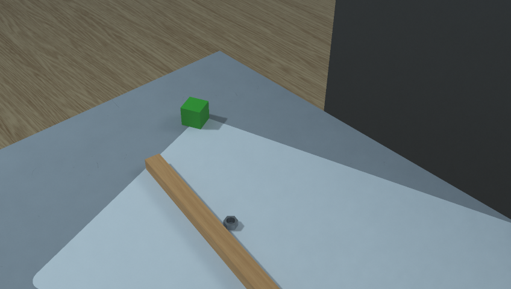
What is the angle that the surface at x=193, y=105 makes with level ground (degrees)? about 0 deg
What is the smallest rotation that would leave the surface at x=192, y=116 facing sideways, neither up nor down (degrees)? about 0 deg
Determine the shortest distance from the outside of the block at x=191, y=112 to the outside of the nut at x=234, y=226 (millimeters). about 152 mm
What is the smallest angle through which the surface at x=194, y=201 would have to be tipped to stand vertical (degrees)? about 90 deg
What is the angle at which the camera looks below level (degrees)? about 39 deg
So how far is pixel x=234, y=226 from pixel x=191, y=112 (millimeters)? about 173 mm
